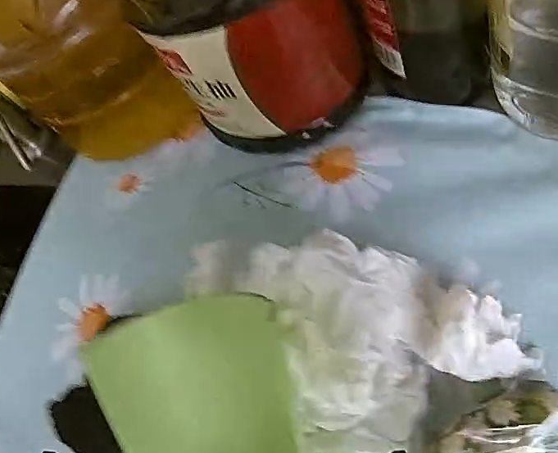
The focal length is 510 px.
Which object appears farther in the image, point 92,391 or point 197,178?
point 197,178

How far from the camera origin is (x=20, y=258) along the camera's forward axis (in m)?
0.428

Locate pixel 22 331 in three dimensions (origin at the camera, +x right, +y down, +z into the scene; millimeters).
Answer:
(-160, 61, 280)

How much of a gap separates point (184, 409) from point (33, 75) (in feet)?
0.640

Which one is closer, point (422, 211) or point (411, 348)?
point (411, 348)

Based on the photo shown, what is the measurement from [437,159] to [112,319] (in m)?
0.190

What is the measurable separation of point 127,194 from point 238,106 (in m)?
0.102

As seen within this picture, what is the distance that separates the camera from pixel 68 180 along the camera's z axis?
0.325 meters

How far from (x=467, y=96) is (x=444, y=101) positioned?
0.042 feet

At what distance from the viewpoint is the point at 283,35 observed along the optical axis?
208mm

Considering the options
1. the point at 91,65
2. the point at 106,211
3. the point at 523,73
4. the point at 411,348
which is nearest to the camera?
the point at 411,348

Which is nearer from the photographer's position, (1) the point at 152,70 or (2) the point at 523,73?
(2) the point at 523,73

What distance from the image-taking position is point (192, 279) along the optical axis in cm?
19.7

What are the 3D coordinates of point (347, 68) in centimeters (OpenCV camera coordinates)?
(3.6, -8.1, 24.7)

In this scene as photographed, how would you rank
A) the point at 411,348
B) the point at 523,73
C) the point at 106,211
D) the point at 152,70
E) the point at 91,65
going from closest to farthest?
the point at 411,348
the point at 523,73
the point at 91,65
the point at 152,70
the point at 106,211

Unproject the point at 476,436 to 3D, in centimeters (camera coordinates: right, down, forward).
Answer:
(6.8, 6.6, 14.9)

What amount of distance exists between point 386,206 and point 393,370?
0.087 metres

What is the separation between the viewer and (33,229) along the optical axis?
44.3cm

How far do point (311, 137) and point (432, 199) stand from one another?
7.1 centimetres

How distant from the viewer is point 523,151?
22.9cm

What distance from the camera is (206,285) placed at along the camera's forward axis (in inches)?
7.62

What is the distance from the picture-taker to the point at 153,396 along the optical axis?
0.158 m

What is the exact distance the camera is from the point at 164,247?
27.2cm
